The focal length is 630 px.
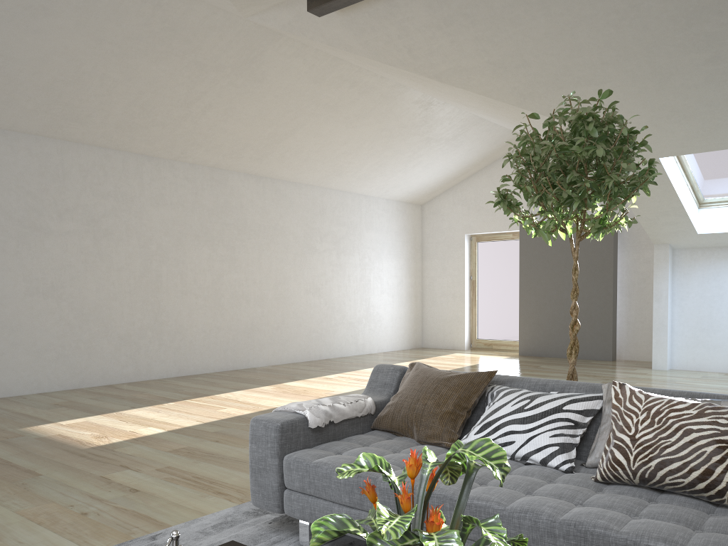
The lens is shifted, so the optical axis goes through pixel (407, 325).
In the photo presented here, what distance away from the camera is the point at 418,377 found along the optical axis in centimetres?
298

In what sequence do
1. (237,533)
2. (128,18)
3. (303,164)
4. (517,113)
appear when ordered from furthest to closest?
(303,164) → (517,113) → (128,18) → (237,533)

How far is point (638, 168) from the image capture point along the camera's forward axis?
9.94 feet

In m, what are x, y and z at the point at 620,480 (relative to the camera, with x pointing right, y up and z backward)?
(0.72, -0.52, -2.13)

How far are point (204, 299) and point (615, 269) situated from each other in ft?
20.0

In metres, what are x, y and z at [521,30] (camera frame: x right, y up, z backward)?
(0.97, 2.50, -5.36)

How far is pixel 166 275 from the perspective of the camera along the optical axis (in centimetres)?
800

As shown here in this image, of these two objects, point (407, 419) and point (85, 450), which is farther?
point (85, 450)

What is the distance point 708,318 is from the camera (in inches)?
331

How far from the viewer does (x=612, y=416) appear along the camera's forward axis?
225cm

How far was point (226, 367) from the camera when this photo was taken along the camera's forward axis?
8753 millimetres

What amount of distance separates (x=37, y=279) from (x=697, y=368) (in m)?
8.16

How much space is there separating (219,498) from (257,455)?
784mm

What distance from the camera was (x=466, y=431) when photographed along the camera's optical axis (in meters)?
2.87

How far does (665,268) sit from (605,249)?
1347 mm

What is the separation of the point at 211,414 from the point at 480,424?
3.63 m

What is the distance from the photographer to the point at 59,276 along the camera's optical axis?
697 cm

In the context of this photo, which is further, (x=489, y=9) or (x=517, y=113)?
(x=517, y=113)

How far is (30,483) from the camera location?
141 inches

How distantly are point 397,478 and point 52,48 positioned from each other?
240 inches

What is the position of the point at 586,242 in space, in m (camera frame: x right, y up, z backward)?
(2.82, 1.31, -9.94)

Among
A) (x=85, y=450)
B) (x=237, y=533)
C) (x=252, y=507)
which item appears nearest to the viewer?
(x=237, y=533)

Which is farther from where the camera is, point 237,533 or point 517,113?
point 517,113
